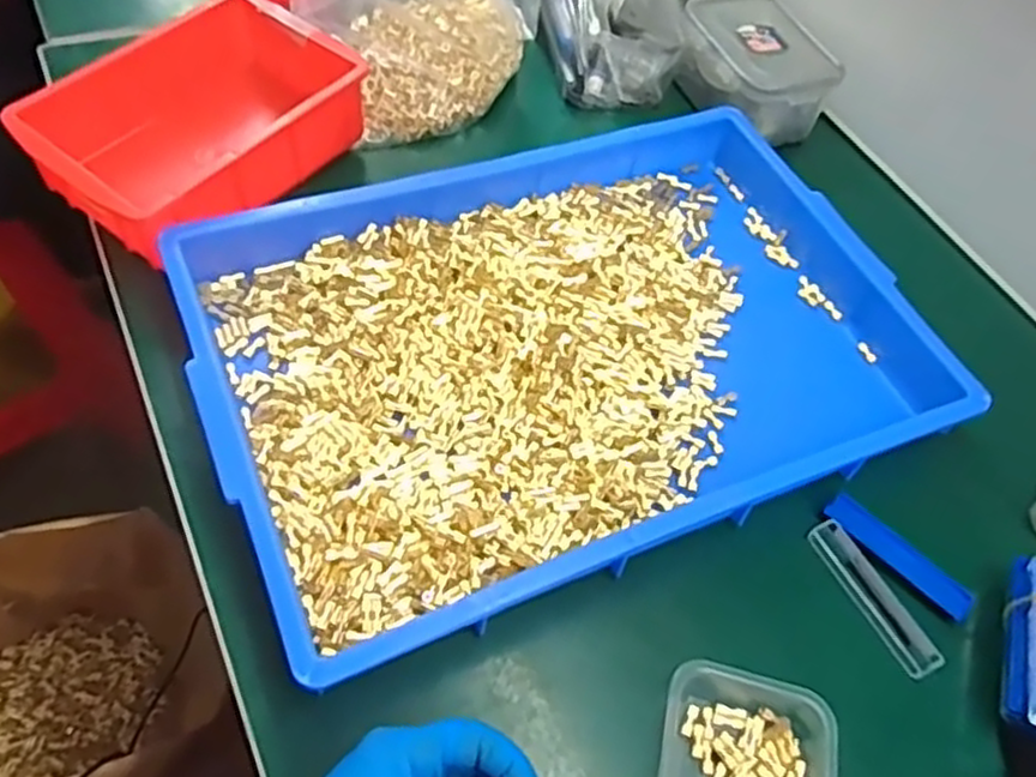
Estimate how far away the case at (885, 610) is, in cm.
46.0
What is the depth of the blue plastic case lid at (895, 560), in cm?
46.8
